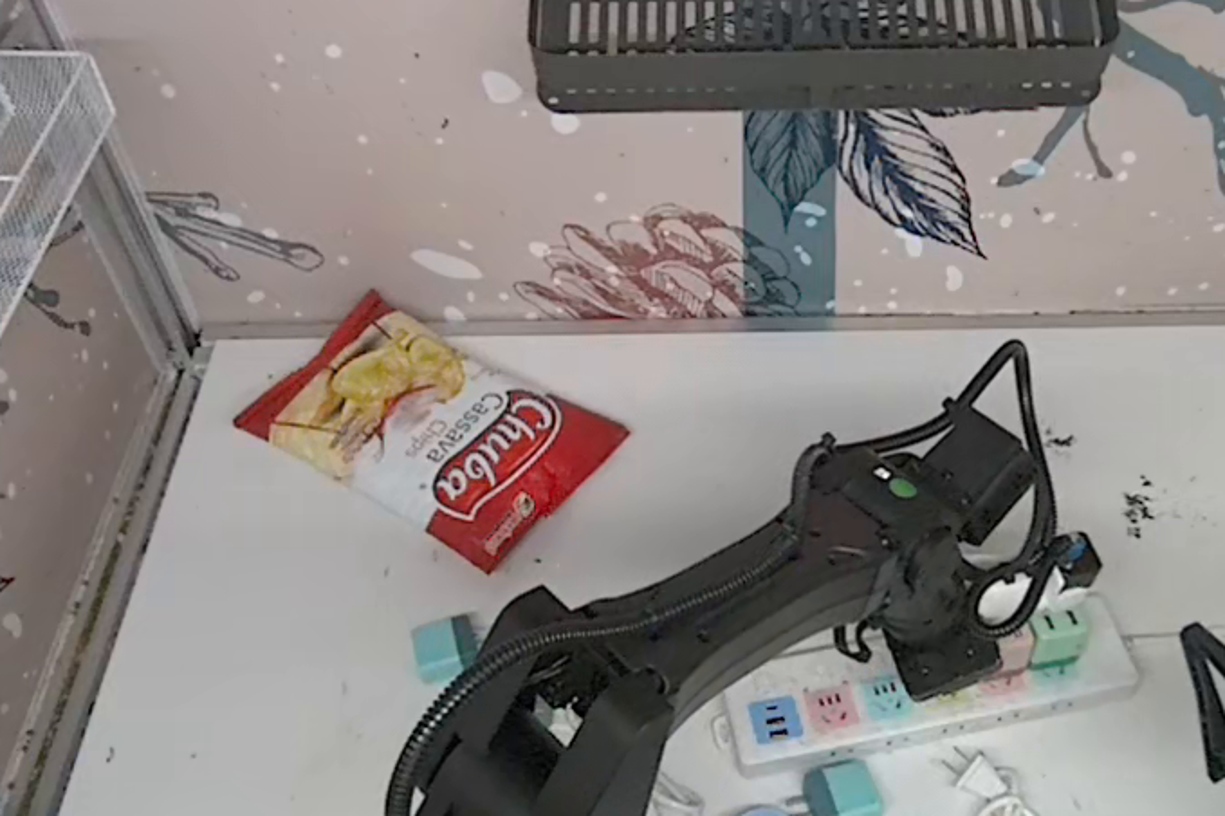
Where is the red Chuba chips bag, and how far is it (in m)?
(450, 439), 1.097 m
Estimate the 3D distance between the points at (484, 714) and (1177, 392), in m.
0.81
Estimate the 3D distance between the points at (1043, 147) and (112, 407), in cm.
86.9
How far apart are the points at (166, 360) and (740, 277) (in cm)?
56.0
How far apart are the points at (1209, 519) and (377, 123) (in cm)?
77.6
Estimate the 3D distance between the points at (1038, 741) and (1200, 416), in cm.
37.6
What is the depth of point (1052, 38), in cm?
94.8
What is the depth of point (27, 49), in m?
1.01
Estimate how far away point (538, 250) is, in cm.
122.2
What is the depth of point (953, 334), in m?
1.26
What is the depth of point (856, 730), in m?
0.94
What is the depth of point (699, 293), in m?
1.26
